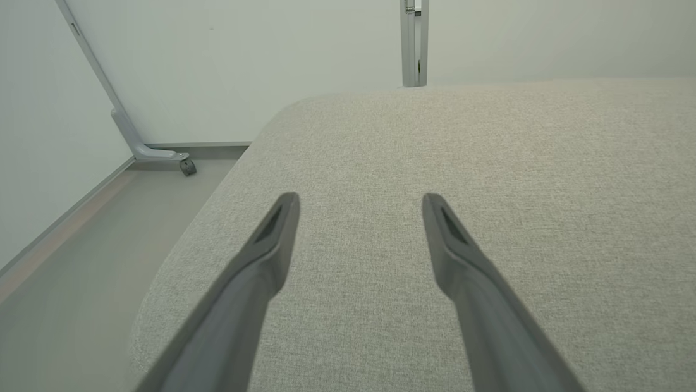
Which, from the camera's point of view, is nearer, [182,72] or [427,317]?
[427,317]

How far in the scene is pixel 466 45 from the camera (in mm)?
714

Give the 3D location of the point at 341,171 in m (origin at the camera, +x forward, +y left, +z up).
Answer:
(0.341, 0.007, 0.028)

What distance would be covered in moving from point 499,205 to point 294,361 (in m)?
0.207

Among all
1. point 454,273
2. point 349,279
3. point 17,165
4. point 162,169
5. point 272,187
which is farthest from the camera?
point 162,169

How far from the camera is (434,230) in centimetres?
8.8

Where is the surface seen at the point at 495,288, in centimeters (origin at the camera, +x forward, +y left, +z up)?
(6.7, -3.2, -2.0)

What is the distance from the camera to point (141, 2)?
2.505ft

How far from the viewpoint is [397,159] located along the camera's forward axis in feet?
1.103

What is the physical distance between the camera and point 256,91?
881 mm

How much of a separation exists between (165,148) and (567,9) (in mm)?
1222

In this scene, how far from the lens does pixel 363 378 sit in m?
0.208

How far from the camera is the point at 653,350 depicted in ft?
0.602

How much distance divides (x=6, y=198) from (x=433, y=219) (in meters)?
1.051

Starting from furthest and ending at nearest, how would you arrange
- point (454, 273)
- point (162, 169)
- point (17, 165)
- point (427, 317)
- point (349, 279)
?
1. point (162, 169)
2. point (17, 165)
3. point (349, 279)
4. point (427, 317)
5. point (454, 273)

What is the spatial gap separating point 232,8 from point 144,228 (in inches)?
25.13

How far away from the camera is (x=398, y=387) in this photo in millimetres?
202

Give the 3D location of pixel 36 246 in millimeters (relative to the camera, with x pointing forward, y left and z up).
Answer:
(794, 831, -137)

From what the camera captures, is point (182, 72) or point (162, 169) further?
point (162, 169)

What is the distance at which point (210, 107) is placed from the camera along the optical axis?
36.96 inches

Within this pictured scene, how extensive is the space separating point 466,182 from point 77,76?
1.096 meters

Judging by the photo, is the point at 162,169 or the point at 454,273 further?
the point at 162,169

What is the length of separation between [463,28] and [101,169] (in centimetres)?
109.9
